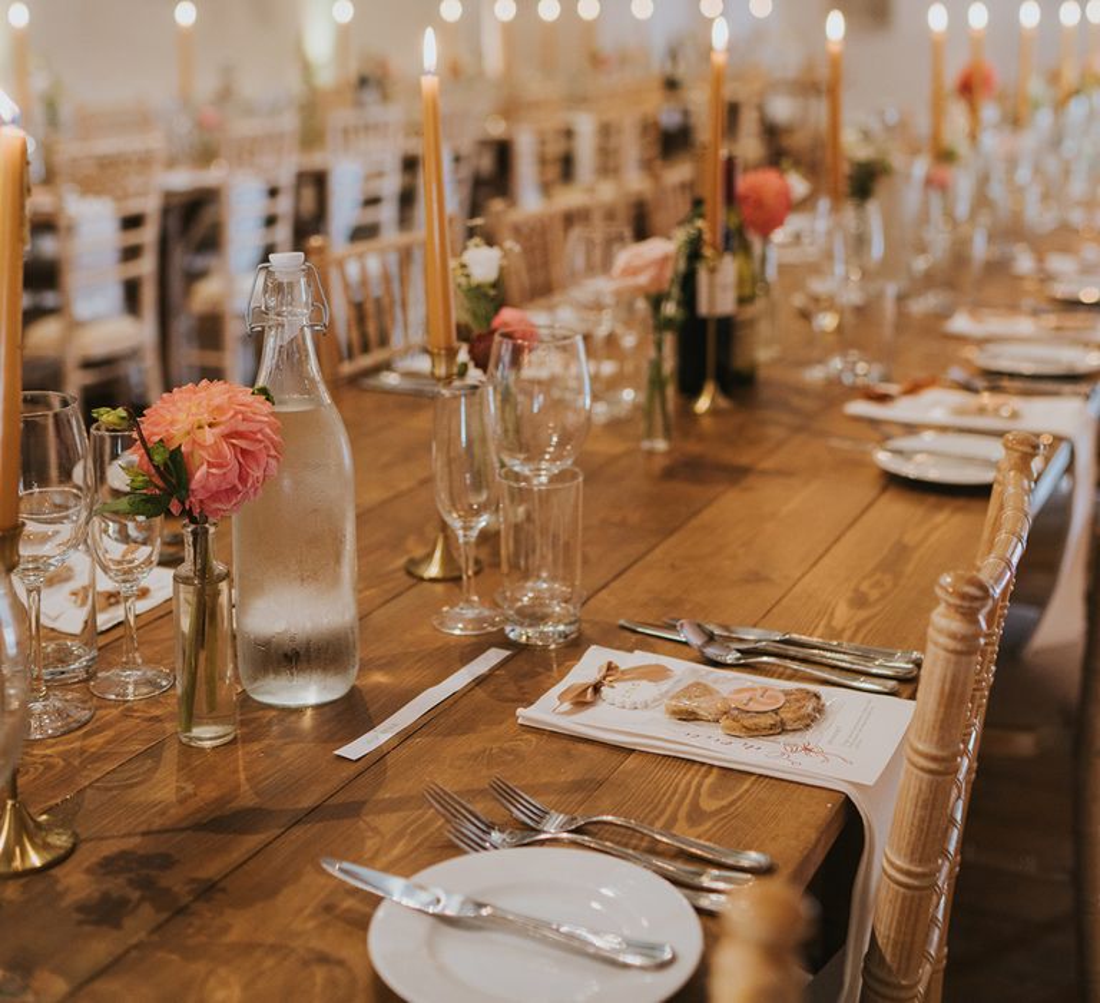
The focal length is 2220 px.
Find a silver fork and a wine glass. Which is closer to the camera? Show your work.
Silver fork: pixel (524, 838), depth ≈ 124.8 cm
Wine glass: pixel (50, 536), depth ≈ 137.5 cm
Comparison: 124.8 < 137.5
Closer: silver fork
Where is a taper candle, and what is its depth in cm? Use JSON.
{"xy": [434, 212], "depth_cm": 155.5}
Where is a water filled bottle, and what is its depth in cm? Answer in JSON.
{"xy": [298, 512], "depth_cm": 138.4}
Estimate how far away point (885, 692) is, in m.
1.434
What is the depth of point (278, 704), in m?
1.409
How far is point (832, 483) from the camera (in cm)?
191.8
